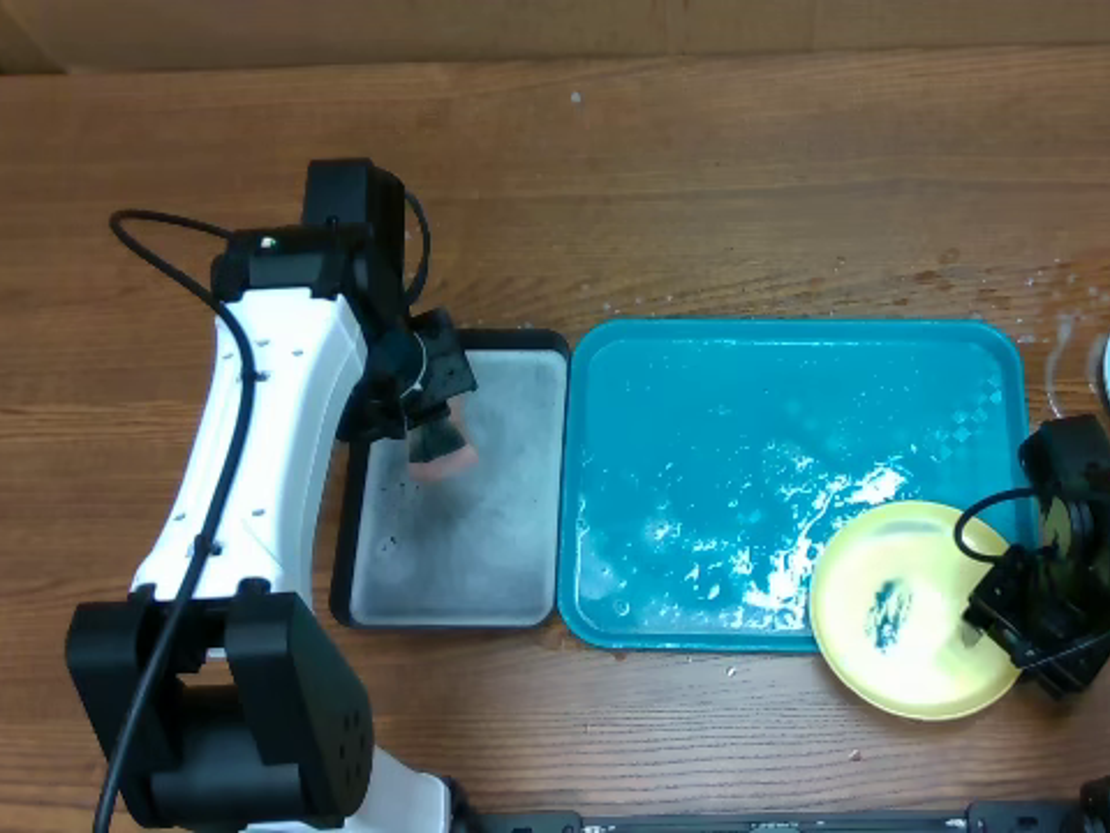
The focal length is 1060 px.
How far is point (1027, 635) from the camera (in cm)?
75.9
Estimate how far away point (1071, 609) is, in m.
0.726
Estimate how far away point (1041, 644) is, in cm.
75.6
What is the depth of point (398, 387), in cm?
69.2
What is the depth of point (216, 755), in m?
0.454
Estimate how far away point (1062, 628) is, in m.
0.732
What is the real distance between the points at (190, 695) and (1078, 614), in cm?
54.2
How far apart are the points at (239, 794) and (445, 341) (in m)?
0.358
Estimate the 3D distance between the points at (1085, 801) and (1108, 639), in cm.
11.6
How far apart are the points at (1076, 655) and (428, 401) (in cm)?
49.3
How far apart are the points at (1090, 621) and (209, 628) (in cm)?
54.6
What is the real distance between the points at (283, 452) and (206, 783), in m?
0.146
